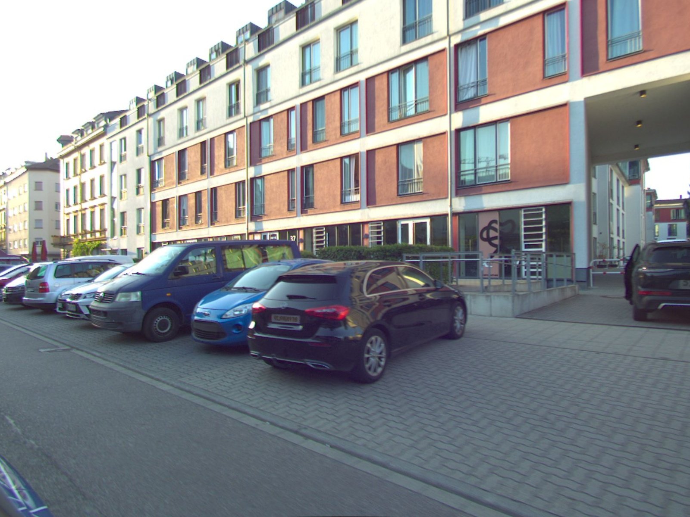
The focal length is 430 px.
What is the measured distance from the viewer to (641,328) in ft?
25.6

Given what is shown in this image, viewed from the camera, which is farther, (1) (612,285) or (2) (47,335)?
(1) (612,285)

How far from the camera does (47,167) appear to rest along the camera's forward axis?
6688 cm

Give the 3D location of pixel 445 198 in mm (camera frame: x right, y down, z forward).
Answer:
(4301, -2500, 18383)

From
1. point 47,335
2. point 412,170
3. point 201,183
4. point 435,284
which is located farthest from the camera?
point 201,183

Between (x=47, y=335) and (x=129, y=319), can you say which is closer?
(x=129, y=319)

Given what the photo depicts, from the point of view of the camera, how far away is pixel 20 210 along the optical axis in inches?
2740

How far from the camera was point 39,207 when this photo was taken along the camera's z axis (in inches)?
2636

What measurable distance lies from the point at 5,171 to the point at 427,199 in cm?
8893

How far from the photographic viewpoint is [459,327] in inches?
287

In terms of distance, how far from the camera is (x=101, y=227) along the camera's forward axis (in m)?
46.2

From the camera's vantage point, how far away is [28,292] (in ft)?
43.3

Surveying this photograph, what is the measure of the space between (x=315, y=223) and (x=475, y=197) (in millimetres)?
9325

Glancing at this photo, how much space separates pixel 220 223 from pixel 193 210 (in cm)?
388

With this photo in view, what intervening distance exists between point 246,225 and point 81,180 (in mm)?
33552

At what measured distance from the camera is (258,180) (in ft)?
91.4

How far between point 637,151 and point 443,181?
42.0 ft

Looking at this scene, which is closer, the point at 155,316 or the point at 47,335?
the point at 155,316

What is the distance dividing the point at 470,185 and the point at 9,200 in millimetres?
86243

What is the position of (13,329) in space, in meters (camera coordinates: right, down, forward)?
(-8.14, 1.69, 10.58)

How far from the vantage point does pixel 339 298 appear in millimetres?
5010

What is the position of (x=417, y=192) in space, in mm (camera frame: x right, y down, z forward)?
(3291, -2880, 19434)

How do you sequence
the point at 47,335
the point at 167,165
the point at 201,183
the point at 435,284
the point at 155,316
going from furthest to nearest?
the point at 167,165 > the point at 201,183 > the point at 47,335 > the point at 155,316 > the point at 435,284
